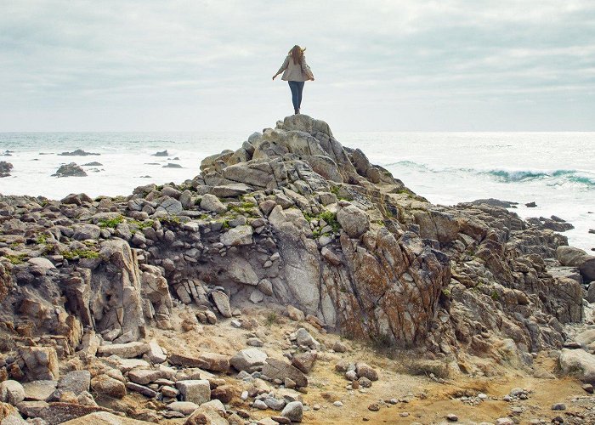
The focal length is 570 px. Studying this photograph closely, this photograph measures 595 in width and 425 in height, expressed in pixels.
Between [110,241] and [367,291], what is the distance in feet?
17.2

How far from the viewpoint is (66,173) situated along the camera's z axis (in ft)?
151

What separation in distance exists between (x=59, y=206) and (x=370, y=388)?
7.90 meters

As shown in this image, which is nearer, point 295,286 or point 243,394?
point 243,394

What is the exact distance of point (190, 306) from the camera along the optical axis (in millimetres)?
11078

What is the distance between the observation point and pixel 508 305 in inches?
592

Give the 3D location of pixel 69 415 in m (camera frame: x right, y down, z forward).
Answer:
(-2.58, 2.29, 6.47)

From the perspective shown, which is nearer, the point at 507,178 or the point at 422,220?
the point at 422,220

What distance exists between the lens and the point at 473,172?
68875 mm

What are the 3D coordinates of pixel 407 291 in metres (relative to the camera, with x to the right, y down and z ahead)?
(2.28, 1.65, 11.88)

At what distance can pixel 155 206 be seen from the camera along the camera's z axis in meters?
12.9

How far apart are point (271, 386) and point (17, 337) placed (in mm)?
3776

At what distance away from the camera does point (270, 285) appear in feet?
38.9

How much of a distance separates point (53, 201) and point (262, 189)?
4978mm

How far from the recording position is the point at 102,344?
354 inches

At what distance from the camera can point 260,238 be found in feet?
40.5

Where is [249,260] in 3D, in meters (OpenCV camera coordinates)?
(-1.01, 1.01, 12.09)

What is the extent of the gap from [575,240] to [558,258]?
818 cm

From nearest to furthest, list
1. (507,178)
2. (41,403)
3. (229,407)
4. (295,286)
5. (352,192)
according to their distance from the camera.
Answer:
1. (41,403)
2. (229,407)
3. (295,286)
4. (352,192)
5. (507,178)

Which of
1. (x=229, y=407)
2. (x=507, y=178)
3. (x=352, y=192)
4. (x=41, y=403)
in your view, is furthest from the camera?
(x=507, y=178)

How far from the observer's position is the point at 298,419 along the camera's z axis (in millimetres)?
8117

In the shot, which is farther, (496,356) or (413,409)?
(496,356)

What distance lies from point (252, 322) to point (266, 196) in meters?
3.72
